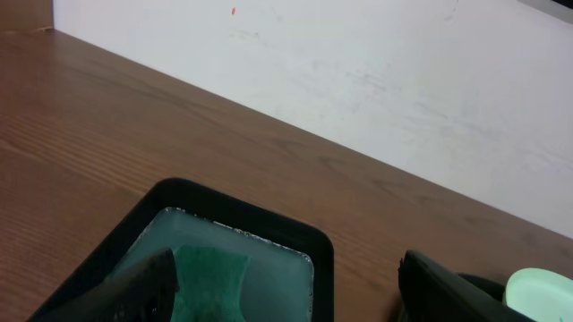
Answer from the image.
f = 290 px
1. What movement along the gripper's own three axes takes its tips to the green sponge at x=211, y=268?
left by 63 millimeters; down by 113 millimeters; forward by 105 millimeters
